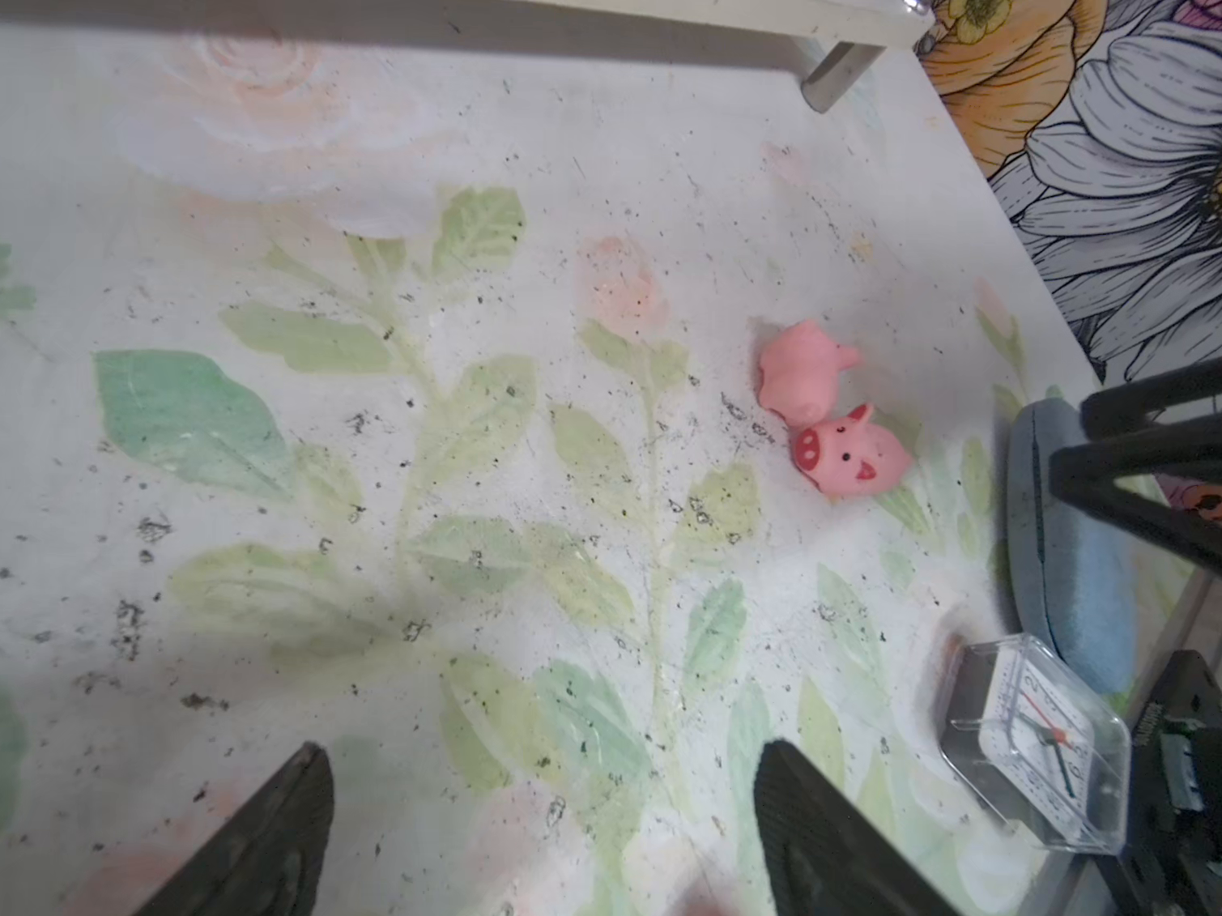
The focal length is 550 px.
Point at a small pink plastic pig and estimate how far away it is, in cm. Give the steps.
Position in the image: (852, 457)
Edges: (823, 422), (877, 493)
Size in the image = √((877 - 823)² + (493 - 422)²) = 89 px
Physical size ≈ 3.6 cm
Depth = focal length × physical size / size in the image = 550 × 3.6 / 89 = 22.2 cm
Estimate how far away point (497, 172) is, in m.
0.22
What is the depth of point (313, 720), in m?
0.13
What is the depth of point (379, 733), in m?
0.14
